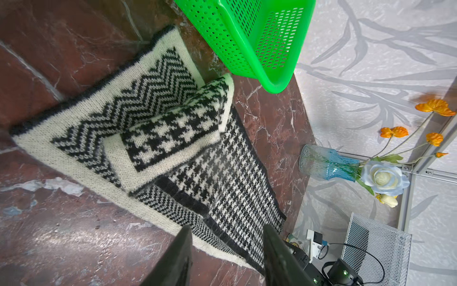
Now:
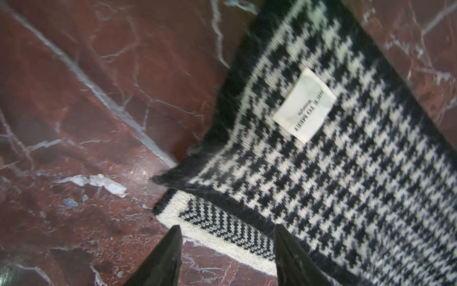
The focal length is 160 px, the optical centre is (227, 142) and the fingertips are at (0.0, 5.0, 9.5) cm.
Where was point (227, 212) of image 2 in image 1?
[161, 188]
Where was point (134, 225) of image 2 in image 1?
[85, 222]
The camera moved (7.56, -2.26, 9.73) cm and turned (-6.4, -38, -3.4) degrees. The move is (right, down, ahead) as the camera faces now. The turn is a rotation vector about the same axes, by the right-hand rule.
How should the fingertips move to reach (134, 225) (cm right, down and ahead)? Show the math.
In image 1: (85, 222)
Lens distortion: small
With the camera's turn undone = (85, 222) rotated by (6.4, 38, 3.4) degrees = (217, 180)
Shift in x = 217 - 134 = 83 px
Pixels from centre = 217 - 227 = -10 px
Depth = (focal length * move right - pixels from centre * move ahead) / shift = (160 * 7.56 - (-10) * 9.73) / 83 = (1209.6 - (-97.3)) / 83 = 1306.9 / 83 = 15.7 cm
Right of the camera ≈ -9.1 cm
Down from the camera ≈ 7.7 cm
From the fingertips = (right, down, depth) - fingertips = (-9.1, 7.7, 15.7) - (0.0, 5.0, 9.5) = (-9.1, 2.7, 6.2) cm
Would the fingertips close on that exact spot? no
